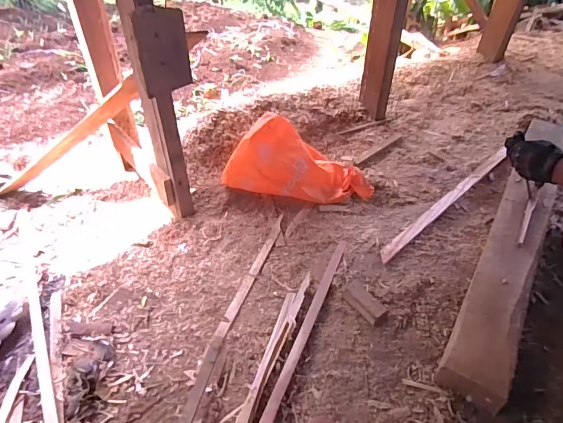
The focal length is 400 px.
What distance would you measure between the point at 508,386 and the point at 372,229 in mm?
535

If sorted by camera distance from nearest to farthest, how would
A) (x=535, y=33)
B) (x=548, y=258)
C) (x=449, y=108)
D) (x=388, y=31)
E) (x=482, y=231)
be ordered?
(x=548, y=258) → (x=482, y=231) → (x=388, y=31) → (x=449, y=108) → (x=535, y=33)

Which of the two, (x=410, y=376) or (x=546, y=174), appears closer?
(x=410, y=376)

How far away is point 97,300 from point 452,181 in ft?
3.681

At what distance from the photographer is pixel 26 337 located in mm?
927

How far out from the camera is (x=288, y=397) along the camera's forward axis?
787 mm

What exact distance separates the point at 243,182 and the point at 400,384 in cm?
70.1

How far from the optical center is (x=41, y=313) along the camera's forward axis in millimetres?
979

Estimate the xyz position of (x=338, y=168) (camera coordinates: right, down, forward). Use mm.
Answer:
(192, -143, 1349)

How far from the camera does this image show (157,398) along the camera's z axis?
808 millimetres

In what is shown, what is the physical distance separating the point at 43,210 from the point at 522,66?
2249 millimetres

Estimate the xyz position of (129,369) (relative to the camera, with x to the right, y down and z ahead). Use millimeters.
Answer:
(-318, 332, 848)

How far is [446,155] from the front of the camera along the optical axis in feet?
4.768

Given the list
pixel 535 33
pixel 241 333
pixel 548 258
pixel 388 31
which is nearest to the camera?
pixel 241 333

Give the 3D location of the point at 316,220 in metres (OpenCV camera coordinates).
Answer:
(0.105, 0.026, 1.214)

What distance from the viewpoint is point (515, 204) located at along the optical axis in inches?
44.20

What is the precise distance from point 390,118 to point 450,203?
54.6 cm

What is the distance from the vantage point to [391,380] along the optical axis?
0.820 meters

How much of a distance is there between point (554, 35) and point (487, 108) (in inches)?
41.43

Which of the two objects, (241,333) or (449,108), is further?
(449,108)

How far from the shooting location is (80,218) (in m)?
1.519

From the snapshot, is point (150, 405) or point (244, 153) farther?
point (244, 153)

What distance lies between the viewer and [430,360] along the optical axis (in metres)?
0.851
